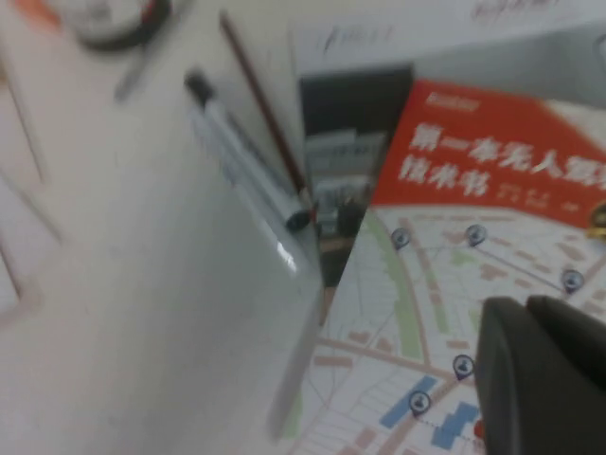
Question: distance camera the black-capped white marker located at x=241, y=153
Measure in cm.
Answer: About 39.9 cm.

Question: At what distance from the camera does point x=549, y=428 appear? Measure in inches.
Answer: About 2.7 in.

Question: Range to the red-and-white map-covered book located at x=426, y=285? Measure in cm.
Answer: About 32.6 cm.

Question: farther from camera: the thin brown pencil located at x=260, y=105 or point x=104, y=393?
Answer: The thin brown pencil located at x=260, y=105.

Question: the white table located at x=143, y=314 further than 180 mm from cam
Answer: Yes.

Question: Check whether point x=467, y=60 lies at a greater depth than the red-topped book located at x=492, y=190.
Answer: Yes.

